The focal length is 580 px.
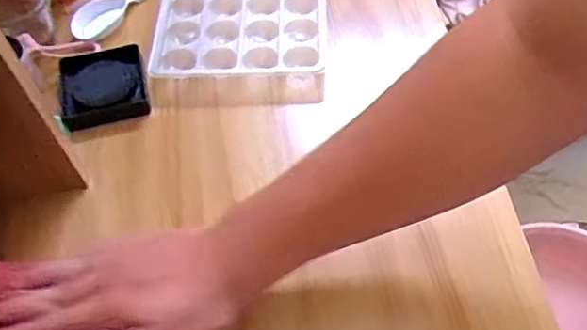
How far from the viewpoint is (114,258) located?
1.400ft

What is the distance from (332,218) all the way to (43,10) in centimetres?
39.1

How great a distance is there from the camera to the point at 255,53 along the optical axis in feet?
1.877

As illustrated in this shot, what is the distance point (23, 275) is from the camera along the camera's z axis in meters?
0.455

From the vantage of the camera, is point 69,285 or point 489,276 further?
point 489,276

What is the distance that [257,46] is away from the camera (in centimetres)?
57.7

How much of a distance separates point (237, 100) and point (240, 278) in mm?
230

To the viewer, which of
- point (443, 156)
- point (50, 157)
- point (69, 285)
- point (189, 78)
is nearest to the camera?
point (443, 156)

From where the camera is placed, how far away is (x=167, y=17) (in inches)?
23.24

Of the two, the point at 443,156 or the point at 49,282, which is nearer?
the point at 443,156

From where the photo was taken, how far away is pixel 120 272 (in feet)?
1.358

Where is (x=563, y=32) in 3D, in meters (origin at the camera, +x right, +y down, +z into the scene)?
(0.151, -0.074, 0.310)

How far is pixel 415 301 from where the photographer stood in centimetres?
51.9

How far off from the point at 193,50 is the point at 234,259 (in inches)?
10.75

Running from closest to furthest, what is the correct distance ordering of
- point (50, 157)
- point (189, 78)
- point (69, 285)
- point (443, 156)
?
1. point (443, 156)
2. point (69, 285)
3. point (50, 157)
4. point (189, 78)

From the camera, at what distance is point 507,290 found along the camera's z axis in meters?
0.513

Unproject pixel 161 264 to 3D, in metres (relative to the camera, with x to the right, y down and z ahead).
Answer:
(-0.089, 0.067, 0.402)

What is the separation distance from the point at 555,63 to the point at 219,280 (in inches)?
9.74

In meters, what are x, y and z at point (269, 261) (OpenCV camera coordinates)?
(-0.015, 0.063, 0.384)

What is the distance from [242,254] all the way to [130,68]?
273mm

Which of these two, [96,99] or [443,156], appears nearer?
[443,156]

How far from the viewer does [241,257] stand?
38.4 cm

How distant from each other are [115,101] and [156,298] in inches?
9.46
